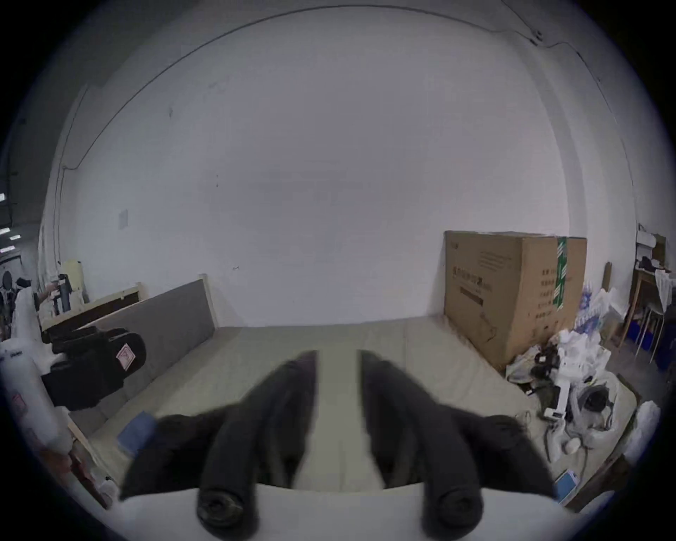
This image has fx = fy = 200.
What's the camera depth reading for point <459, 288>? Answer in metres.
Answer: 0.915 m
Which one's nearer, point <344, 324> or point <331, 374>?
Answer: Point <331, 374>
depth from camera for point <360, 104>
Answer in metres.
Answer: 0.900 m
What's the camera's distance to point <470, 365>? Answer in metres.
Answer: 0.612 m
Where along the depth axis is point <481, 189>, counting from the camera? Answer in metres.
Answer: 0.952 m
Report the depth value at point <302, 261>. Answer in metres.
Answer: 1.111 m
